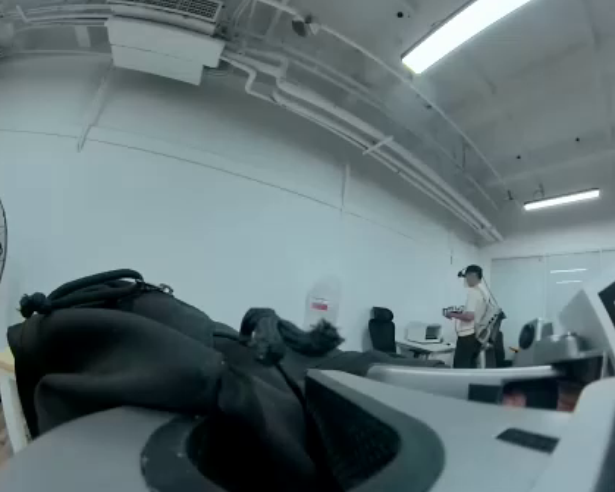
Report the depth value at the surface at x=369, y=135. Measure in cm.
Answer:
212.7
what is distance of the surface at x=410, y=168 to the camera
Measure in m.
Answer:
2.444
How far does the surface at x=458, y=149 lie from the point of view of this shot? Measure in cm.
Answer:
288.5
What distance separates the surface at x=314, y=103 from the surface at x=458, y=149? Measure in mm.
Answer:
2444
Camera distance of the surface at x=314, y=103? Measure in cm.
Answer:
178.1
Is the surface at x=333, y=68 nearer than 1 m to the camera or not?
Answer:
no
